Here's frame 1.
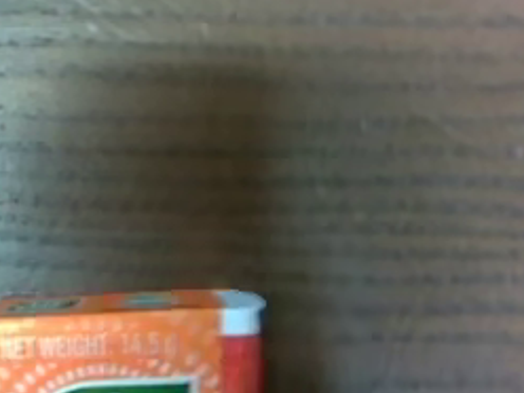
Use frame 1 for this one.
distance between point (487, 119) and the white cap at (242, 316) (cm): 5.2
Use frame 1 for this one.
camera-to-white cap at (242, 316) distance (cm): 8.0
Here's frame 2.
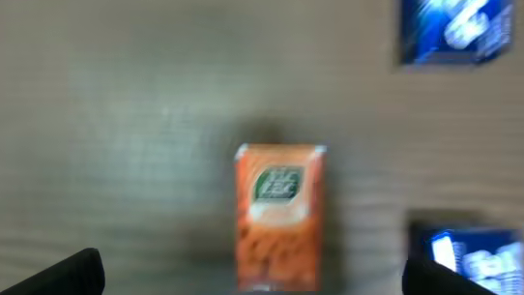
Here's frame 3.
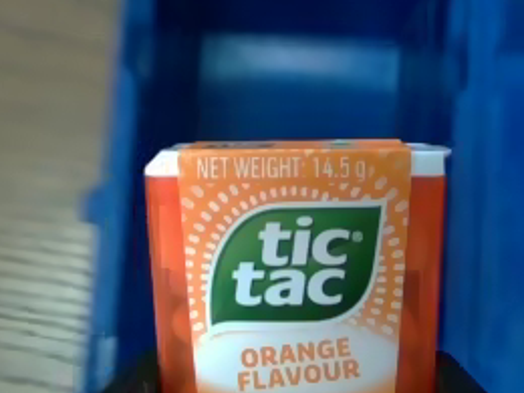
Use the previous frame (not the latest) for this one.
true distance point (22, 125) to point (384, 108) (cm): 18.0
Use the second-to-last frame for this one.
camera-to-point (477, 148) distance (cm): 16.7
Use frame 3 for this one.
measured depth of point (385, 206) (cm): 8.0
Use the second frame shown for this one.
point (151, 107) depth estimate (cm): 15.2
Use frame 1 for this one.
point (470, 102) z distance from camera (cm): 11.0
